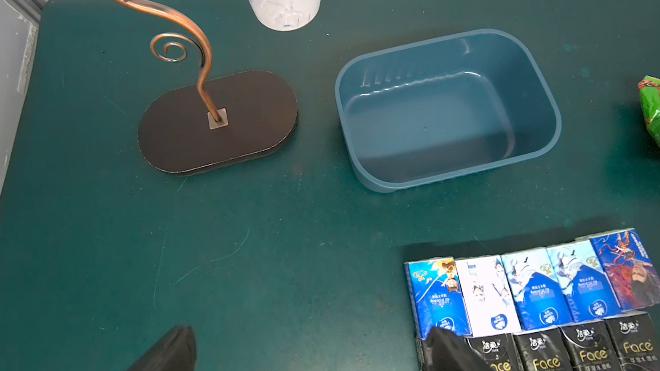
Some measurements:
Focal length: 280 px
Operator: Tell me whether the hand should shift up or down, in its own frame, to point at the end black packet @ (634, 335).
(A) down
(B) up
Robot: A
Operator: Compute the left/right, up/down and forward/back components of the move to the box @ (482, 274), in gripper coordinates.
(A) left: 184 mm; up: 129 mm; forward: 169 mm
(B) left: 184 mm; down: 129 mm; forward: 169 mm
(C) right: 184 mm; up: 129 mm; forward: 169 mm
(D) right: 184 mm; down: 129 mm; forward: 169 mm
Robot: D
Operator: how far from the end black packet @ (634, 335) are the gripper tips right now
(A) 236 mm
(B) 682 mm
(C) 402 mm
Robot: C
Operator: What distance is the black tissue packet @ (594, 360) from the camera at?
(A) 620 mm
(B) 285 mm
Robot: B
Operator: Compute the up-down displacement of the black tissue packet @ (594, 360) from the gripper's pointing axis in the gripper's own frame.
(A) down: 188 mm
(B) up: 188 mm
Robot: A
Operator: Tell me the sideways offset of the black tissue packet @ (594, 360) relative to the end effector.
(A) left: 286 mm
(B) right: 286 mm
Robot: B
